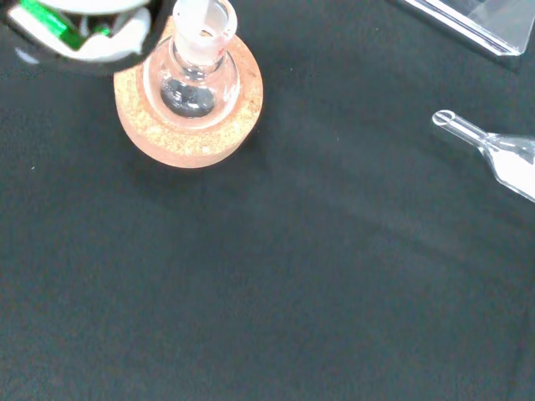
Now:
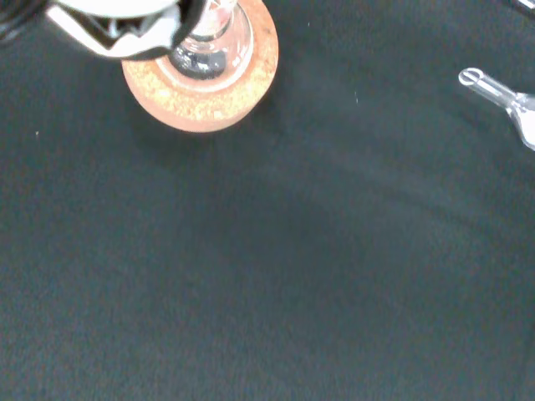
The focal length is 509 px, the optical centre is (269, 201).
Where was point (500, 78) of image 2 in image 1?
[471, 119]
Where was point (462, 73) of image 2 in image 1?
[436, 115]
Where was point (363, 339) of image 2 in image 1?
[348, 371]
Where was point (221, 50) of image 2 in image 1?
[209, 91]
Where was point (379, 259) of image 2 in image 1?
[363, 291]
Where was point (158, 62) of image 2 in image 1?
[150, 100]
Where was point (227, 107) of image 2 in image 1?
[215, 143]
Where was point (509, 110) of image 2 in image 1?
[481, 149]
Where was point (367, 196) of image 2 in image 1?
[349, 230]
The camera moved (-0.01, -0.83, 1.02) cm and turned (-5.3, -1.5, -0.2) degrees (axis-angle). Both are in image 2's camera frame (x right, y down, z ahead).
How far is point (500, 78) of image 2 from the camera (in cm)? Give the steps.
Same point in image 1: (471, 119)
Lens distortion: small
Corrected for the turn = (471, 119) rotated by (5.3, 1.5, 0.2) degrees = (491, 69)
Shift in x = 491 - 500 = -9 px, too small to triangulate
Depth by eye ≈ 33.0 cm
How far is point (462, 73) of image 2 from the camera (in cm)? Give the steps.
Same point in image 1: (436, 115)
Lens distortion: small
Corrected for the turn = (436, 115) rotated by (5.3, 1.5, 0.2) degrees = (455, 65)
Shift in y = 65 - 73 = -8 px, too small to triangulate
Depth by eye ≈ 32.2 cm
